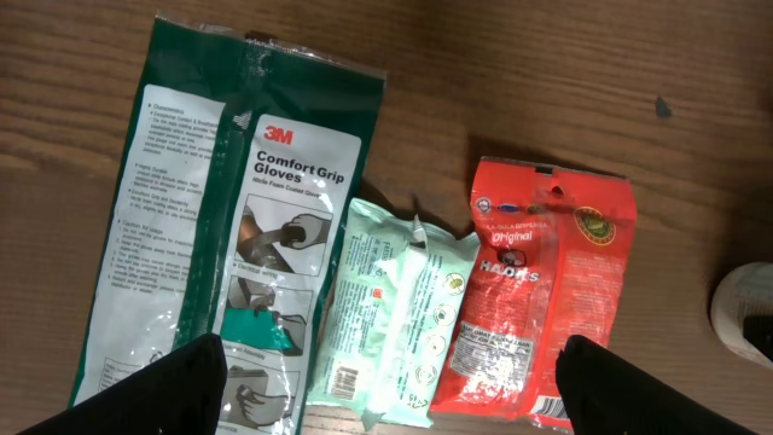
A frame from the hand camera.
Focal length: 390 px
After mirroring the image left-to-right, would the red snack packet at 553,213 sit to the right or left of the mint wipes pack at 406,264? Left
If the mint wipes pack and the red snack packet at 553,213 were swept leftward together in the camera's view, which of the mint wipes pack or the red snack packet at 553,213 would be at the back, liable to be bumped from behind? The red snack packet
